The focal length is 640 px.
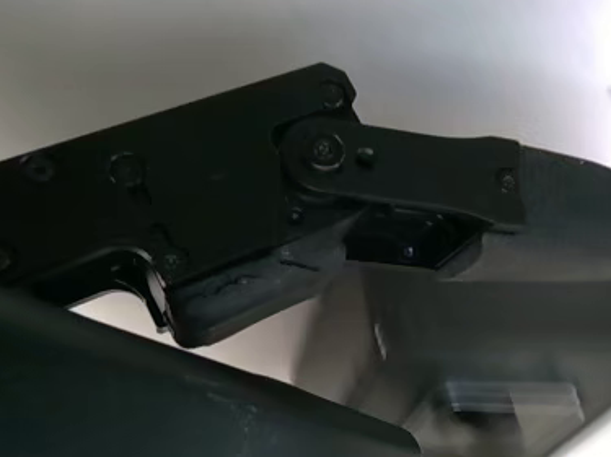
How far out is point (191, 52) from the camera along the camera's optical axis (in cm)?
12.0

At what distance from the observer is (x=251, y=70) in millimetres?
123

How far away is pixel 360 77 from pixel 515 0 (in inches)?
1.24

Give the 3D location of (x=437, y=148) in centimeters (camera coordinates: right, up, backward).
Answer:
(1.8, 1.1, -8.5)

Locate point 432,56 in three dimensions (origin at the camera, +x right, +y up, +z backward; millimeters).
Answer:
(24, 33, -123)

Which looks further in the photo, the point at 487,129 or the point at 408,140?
the point at 487,129

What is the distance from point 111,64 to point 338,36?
4.1 centimetres

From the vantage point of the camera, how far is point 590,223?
0.09 metres

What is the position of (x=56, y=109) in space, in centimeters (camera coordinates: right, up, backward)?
(-4.7, 2.2, -12.8)

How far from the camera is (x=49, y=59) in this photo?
0.12 metres

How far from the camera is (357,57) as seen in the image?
12.2 centimetres

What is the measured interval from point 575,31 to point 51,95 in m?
0.10

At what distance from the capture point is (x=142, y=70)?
0.12 m

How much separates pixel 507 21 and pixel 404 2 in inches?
0.79

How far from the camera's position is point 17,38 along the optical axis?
11.6cm

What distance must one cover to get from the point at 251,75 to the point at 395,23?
0.093 ft

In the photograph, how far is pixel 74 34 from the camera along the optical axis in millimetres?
116

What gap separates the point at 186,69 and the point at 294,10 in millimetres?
23

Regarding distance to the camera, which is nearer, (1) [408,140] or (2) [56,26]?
(1) [408,140]

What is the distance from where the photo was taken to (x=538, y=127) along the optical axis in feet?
0.45

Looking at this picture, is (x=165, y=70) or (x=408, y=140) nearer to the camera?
(x=408, y=140)
